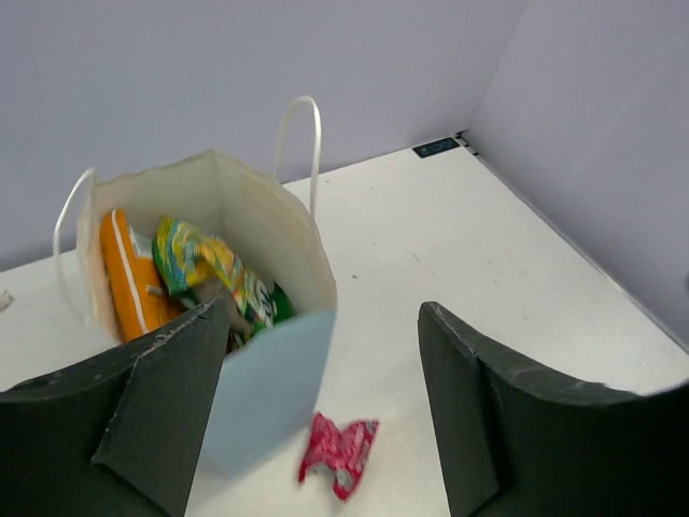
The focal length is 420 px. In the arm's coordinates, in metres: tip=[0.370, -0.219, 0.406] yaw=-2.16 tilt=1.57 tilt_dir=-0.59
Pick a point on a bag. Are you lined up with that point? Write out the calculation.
Bag: pixel (269, 382)
Going straight down, the gripper lands at: (277, 504)
Offset right in the image ≈ -0.019 m
Offset up in the image ≈ 0.048 m
Image right, in the arm's axes = (cos(yaw), sin(yaw)) = (cos(-2.16), sin(-2.16)) = (-0.556, -0.831)
Image up, in the arm's axes = (-sin(yaw), cos(yaw)) = (0.831, -0.556)
Move = offset right × image right + offset up × image up = -0.019 × (-0.556, -0.831) + 0.048 × (0.831, -0.556) = (0.050, -0.011) m
Target = tip + move = (0.370, -0.219) + (0.050, -0.011) = (0.420, -0.230) m
Distance to move = √(0.050² + (-0.011)²) = 0.051 m
Lined up (within 0.02 m)? 0.051 ≥ 0.02, so no
